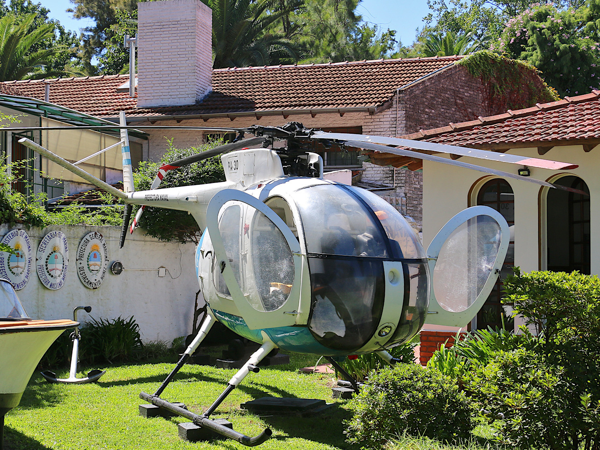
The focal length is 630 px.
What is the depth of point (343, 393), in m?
7.910
